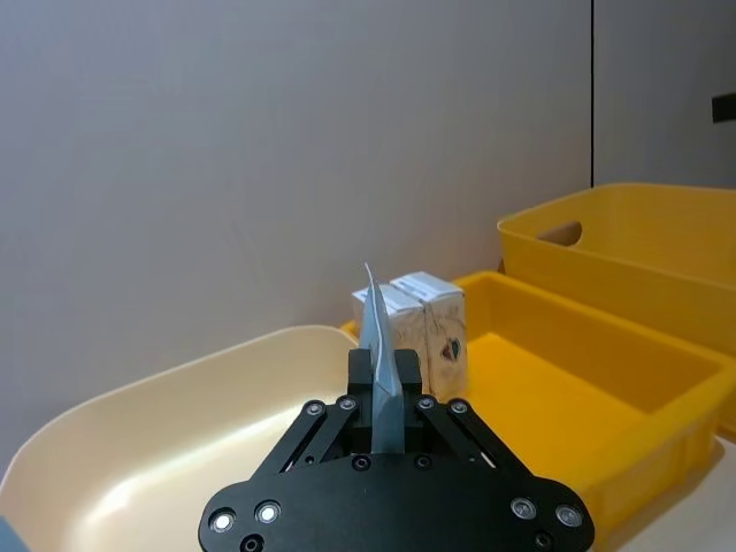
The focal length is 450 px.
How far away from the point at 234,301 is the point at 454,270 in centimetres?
22.7

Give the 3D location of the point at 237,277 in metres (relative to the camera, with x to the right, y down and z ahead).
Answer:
(-0.108, 0.000, 0.377)

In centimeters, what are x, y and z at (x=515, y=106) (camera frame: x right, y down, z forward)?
(15.0, -17.3, 45.5)

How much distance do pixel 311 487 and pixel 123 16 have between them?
1.064 ft

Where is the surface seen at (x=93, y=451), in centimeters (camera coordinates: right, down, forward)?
(-21.1, 13.4, 34.6)

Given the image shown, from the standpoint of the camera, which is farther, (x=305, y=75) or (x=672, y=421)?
(x=305, y=75)

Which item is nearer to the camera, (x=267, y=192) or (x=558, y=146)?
(x=267, y=192)

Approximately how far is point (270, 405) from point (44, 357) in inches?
7.04

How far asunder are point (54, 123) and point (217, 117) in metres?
0.105

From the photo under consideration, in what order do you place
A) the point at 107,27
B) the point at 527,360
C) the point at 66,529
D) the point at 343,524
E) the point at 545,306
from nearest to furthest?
the point at 343,524
the point at 107,27
the point at 66,529
the point at 545,306
the point at 527,360

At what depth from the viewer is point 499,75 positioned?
436mm

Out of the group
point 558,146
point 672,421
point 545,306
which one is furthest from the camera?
point 558,146

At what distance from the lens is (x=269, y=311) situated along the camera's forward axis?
398 mm

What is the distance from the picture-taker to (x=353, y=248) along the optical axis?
418mm

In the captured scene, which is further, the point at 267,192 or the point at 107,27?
the point at 267,192

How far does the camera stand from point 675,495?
279 millimetres

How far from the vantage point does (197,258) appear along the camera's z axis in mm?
359

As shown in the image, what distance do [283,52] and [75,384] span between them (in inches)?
11.83

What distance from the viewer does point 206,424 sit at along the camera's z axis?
1.272 ft

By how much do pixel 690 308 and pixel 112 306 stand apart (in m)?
0.408

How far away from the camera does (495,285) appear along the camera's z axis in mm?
456

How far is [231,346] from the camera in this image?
39.1 centimetres

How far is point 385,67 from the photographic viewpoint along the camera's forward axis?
385 millimetres
